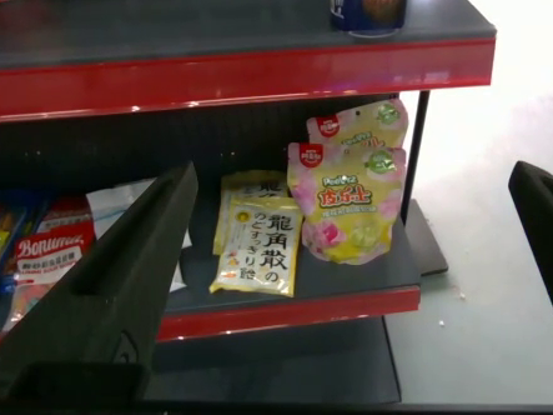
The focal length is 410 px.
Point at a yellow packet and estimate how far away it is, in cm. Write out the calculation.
Pixel: (259, 258)
Edge pixels: (227, 242), (296, 250)
Span in the image = √((296 − 227)² + (250 − 242)²) = 69 px
True span ≈ 11.7 cm
Depth = focal length × true span / span in the image = 410 × 11.7 / 69 = 69.5 cm
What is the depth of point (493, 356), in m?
1.163
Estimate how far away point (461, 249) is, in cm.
142.2
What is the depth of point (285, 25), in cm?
36.0
